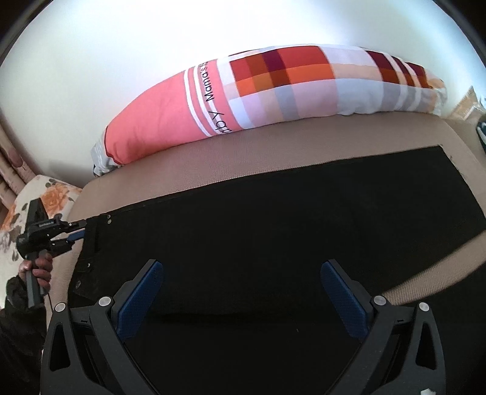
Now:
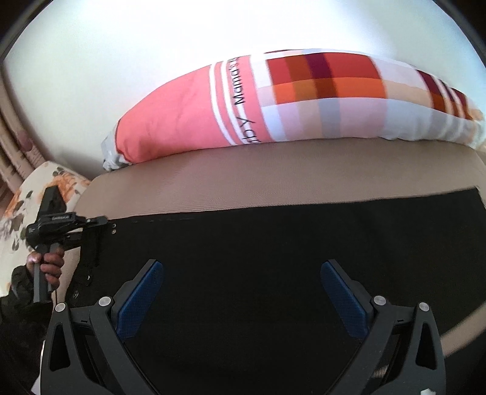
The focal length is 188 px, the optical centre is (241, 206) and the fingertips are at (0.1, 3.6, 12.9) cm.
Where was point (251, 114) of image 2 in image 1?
[220, 107]
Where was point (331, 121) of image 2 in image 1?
[288, 105]
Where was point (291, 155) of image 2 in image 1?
[259, 138]
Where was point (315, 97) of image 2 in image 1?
[272, 87]
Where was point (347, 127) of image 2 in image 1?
[303, 109]
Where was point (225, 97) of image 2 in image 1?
[198, 96]
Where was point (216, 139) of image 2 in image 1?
[193, 133]
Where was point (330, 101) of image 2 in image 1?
[285, 88]
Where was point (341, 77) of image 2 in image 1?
[293, 67]
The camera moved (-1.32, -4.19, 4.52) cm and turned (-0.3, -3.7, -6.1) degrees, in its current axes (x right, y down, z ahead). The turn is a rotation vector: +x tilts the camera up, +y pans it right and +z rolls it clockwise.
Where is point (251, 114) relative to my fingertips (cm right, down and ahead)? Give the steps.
Match in image 1: (220, 107)
Lens distortion: too large to triangulate
Estimated depth ~ 25.6 cm
Right of the camera ~ 1.4 cm
Down from the camera ~ -13.7 cm
Offset = (right, down, depth) - fingertips = (1.4, -13.7, 25.6) - (0.1, 3.6, 12.9) = (1.3, -17.3, 12.7) cm
Would the fingertips close on that exact spot? no
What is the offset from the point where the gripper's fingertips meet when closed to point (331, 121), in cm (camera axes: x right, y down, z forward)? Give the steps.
Match in image 1: (288, 105)
Lens distortion: too large to triangulate
Estimated depth ~ 23.4 cm
Right of the camera ~ 13.2 cm
Down from the camera ~ -12.6 cm
Offset = (right, down, depth) - fingertips = (13.2, -12.6, 23.4) - (0.1, 3.6, 12.9) = (13.1, -16.2, 10.5) cm
Would the fingertips close on that exact spot? no
